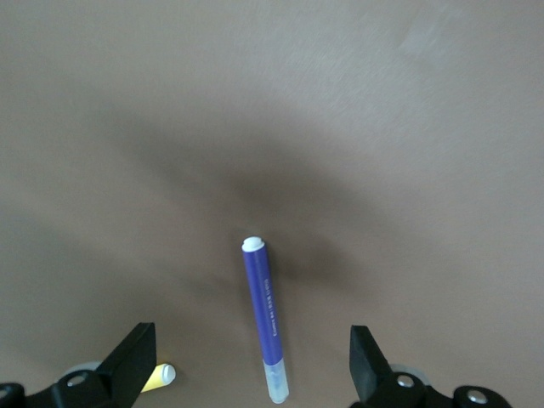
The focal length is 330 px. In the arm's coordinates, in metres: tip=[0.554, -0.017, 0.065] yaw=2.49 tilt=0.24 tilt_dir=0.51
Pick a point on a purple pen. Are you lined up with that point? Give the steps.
Purple pen: at (256, 258)
Where the gripper would land: (268, 269)
Gap right in the picture ≈ -0.007 m
Gap up in the picture ≈ 0.010 m
Picture right, in the arm's axes = (cos(yaw), sin(yaw)) = (cos(2.49), sin(2.49)) = (-0.795, 0.606)
Picture up, in the arm's axes = (-sin(yaw), cos(yaw)) = (-0.606, -0.795)
Move = gap right × picture right + gap up × picture up = -0.007 × (-0.795, 0.606) + 0.010 × (-0.606, -0.795) = (0.000, -0.012) m
New position = tip + move = (0.554, -0.017) + (0.000, -0.012) = (0.554, -0.029) m
Distance to move = √(0.000² + (-0.012)²) = 0.012 m
Lined up (within 0.02 m)? 0.012 < 0.02, so yes
